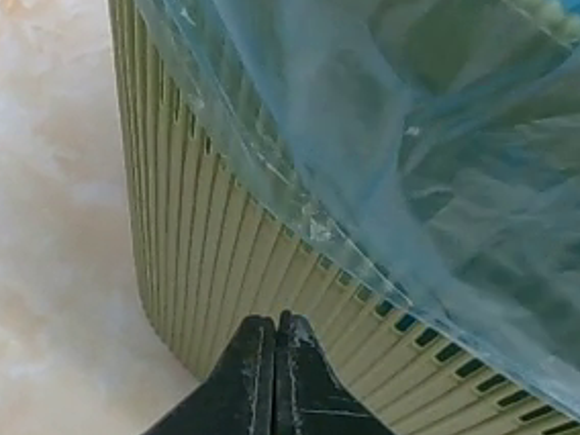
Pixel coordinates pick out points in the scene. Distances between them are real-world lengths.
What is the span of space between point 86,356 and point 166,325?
0.146 feet

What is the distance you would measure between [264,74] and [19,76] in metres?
0.331

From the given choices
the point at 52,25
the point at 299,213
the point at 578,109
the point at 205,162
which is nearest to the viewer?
the point at 578,109

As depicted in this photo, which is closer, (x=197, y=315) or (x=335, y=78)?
(x=335, y=78)

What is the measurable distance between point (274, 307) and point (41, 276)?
185mm

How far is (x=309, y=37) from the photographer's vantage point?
10.7 centimetres

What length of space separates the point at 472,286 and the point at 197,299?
0.572ft

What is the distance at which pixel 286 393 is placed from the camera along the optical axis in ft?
0.339

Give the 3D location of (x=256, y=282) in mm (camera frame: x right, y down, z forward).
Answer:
(-10, 18, 224)

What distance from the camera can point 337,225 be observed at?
13.4 cm

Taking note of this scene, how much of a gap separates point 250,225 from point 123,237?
0.198 m

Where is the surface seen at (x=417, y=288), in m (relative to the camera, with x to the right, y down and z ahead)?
(0.020, 0.012, 0.129)

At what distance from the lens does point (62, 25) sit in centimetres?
43.7

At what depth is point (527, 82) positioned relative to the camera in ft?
0.285

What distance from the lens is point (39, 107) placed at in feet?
1.349

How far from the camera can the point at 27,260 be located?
1.225 ft

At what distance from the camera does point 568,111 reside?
0.086m

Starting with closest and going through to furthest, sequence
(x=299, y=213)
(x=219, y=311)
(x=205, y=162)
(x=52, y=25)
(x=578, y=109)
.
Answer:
(x=578, y=109) → (x=299, y=213) → (x=205, y=162) → (x=219, y=311) → (x=52, y=25)

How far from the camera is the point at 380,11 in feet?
0.313

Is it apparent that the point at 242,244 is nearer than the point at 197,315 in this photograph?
Yes

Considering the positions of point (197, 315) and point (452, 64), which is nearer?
point (452, 64)

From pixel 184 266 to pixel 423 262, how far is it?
15.8 cm

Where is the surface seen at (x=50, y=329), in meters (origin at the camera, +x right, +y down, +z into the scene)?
(-0.110, 0.051, 0.361)
